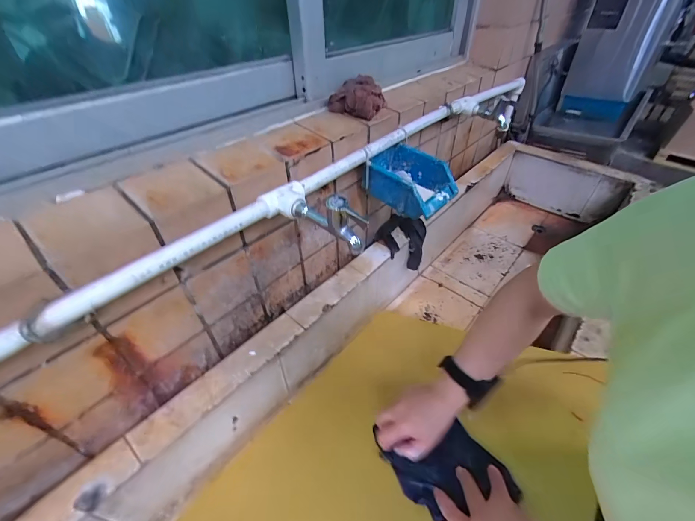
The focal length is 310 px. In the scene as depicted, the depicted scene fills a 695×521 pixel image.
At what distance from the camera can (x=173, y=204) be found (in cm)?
39.7

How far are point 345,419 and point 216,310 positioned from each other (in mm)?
314

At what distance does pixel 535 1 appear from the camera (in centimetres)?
93.7

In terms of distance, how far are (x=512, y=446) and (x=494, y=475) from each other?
5.5cm

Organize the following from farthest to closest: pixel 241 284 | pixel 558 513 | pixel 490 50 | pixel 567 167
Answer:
pixel 567 167
pixel 490 50
pixel 241 284
pixel 558 513

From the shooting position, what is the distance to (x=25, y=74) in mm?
360

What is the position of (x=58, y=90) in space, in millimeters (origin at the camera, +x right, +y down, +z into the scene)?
(-355, -209, 383)

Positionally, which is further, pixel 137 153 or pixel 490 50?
pixel 490 50

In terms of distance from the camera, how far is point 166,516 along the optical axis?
506mm

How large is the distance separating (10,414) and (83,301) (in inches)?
6.31

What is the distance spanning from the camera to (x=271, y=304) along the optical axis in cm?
61.2

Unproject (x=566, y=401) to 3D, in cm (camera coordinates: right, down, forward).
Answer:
(33.2, 21.4, 47.3)

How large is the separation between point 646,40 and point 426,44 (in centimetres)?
114.1

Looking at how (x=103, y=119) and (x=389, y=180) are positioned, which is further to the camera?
(x=389, y=180)

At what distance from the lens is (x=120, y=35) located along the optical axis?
43.1cm

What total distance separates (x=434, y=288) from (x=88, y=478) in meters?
0.81

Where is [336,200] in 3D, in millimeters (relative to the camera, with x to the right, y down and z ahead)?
(-15, -78, 401)

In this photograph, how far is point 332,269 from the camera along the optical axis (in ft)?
2.38

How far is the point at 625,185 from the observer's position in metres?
1.02

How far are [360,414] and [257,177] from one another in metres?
0.46

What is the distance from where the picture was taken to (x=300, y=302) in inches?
24.55

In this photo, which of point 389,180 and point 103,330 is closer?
point 103,330

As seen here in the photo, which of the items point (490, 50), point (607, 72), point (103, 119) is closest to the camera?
point (103, 119)
